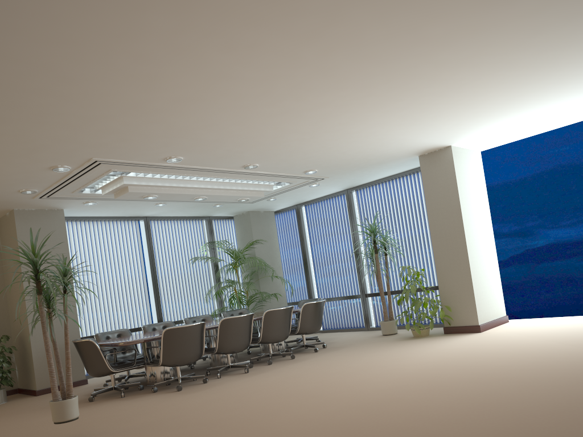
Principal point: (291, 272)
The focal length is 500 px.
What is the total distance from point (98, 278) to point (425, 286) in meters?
6.34

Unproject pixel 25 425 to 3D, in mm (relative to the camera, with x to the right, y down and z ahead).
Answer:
(-3089, 1782, 5827)

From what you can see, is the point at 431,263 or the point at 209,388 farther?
the point at 431,263

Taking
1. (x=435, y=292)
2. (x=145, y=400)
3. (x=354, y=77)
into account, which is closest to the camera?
(x=354, y=77)

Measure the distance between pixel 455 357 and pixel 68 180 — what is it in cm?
562

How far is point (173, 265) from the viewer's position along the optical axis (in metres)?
11.0

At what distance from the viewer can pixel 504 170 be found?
31.9 metres

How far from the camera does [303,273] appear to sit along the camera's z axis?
12013 mm

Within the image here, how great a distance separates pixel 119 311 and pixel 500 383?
757 centimetres

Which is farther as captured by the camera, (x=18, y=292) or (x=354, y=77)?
(x=18, y=292)

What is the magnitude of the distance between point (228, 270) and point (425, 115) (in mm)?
6257

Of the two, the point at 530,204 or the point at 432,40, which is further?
the point at 530,204

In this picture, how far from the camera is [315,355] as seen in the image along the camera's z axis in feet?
26.4

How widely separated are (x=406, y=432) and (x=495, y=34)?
11.1ft

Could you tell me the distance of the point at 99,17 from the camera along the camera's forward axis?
3.23m

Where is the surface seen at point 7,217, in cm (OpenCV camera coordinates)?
(-475, -91, 839)

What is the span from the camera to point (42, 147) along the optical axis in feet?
17.9

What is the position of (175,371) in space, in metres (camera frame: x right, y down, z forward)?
(-1.74, 1.50, 7.55)

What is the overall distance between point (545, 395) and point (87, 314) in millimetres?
8085

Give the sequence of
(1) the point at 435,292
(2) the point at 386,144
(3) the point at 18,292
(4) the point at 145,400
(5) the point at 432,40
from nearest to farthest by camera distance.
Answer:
(5) the point at 432,40
(4) the point at 145,400
(2) the point at 386,144
(3) the point at 18,292
(1) the point at 435,292

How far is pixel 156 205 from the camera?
9398mm

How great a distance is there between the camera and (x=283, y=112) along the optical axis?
548cm

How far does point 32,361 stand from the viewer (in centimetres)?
807
